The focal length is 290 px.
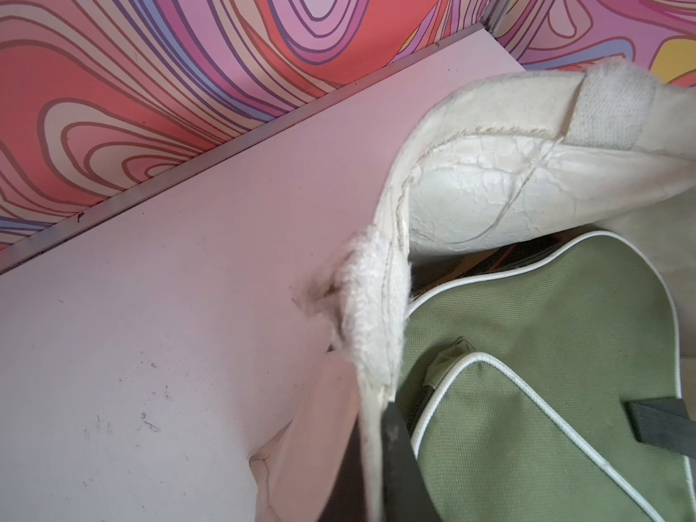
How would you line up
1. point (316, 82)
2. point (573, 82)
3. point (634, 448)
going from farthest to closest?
point (316, 82) → point (634, 448) → point (573, 82)

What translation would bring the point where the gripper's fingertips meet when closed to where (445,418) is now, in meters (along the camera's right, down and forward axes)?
(0.038, 0.022, 0.043)

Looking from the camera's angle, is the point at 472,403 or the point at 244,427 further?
the point at 244,427

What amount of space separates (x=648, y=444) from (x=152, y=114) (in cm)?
50.7

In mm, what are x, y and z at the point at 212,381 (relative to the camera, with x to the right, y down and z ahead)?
(-140, 118, 324)

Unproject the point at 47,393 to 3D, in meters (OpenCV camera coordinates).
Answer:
(-0.280, 0.116, 0.305)

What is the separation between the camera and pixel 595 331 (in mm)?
183

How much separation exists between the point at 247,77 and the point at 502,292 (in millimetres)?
387

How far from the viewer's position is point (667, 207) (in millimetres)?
177

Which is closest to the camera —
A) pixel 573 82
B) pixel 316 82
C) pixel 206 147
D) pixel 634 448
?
pixel 573 82

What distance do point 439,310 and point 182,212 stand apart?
342 millimetres

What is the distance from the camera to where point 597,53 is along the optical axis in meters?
0.523

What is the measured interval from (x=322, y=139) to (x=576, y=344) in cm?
39.4

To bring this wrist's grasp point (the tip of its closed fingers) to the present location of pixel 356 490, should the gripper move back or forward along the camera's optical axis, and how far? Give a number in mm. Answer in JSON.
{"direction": "back", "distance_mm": 34}

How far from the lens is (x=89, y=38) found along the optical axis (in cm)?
26.5

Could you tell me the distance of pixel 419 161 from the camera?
0.136 m

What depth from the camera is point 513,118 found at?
0.136 metres

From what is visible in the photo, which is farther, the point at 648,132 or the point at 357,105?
the point at 357,105

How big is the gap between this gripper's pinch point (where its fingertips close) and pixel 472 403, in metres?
0.075

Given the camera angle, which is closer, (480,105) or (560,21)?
(480,105)

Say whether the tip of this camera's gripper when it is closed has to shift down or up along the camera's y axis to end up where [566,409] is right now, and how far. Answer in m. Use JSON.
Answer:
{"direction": "down", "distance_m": 0.031}

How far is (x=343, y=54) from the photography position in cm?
45.4

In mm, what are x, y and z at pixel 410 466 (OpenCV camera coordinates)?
(15, 45, 67)

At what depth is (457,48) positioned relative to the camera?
1.833ft

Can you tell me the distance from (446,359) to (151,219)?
371 mm

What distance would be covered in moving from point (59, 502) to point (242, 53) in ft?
1.475

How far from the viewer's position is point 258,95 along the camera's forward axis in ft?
1.353
